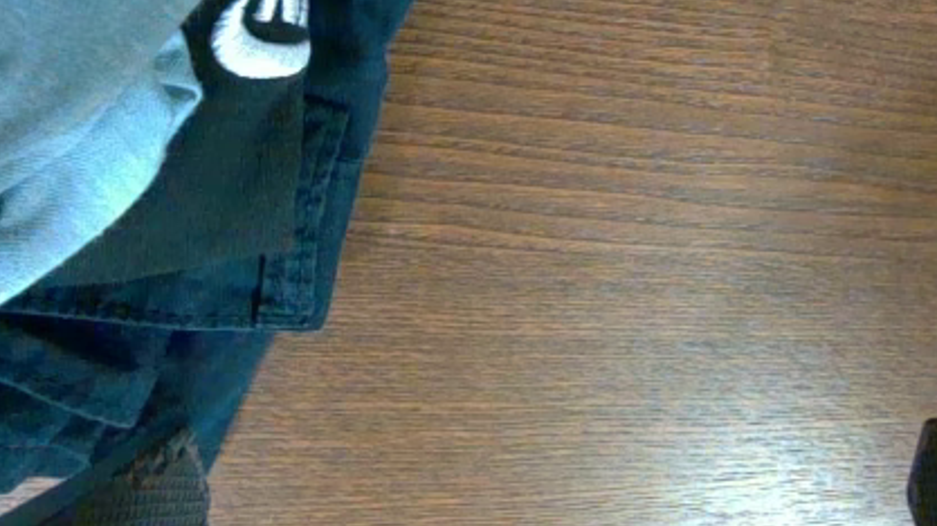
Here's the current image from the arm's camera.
Would the white logo have to move leftward in the picture to reach its centre?
Answer: no
Which border of the image, right or left, is nearer to the white logo?
Answer: left
